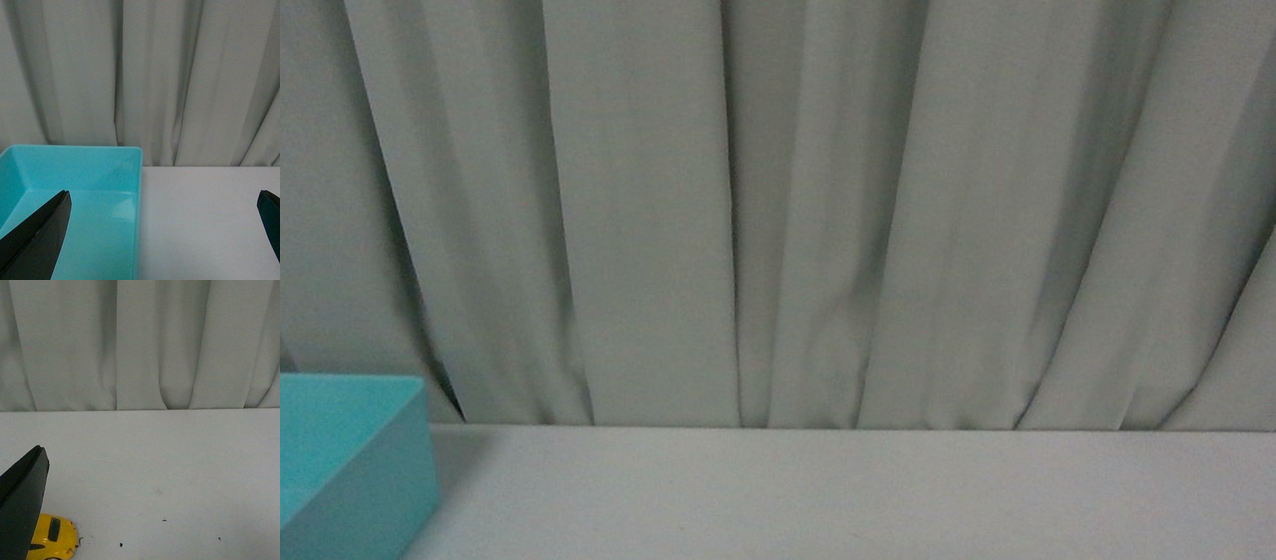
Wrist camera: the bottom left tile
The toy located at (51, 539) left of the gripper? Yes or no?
yes

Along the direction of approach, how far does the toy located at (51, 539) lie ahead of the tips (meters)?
0.112 m

